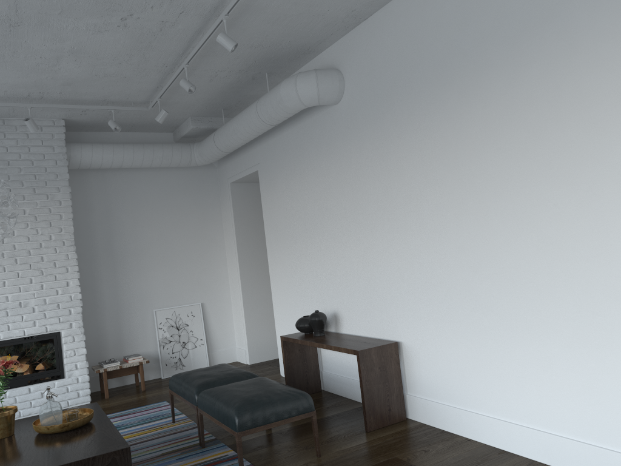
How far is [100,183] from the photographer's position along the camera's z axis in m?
6.82

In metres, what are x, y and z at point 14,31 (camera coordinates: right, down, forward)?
(-2.13, -1.45, 3.87)

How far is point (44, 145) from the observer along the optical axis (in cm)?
600

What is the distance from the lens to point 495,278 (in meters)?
3.42

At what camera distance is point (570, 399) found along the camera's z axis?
9.92 ft

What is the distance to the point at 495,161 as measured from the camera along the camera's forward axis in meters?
3.35

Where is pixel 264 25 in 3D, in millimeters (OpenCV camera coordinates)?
(-362, -1641, 4250)

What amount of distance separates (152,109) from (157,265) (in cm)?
207

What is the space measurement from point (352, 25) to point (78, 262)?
4385 mm

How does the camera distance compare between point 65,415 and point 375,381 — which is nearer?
point 65,415

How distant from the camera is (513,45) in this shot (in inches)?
125

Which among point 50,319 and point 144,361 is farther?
point 144,361

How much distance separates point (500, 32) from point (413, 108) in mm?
873

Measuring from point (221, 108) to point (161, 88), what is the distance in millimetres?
1056

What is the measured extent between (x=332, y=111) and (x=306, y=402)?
8.48ft

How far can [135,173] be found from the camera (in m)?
7.04

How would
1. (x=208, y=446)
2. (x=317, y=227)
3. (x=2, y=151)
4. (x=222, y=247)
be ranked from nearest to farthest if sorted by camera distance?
(x=208, y=446) → (x=317, y=227) → (x=2, y=151) → (x=222, y=247)

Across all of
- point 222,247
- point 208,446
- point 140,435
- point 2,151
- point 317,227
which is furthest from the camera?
point 222,247

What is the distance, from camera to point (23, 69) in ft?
15.0

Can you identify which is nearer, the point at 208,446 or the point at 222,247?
the point at 208,446

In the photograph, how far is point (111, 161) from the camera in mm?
6476

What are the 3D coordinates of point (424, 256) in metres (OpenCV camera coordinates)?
(0.85, 0.17, 3.98)

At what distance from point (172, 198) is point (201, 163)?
67cm
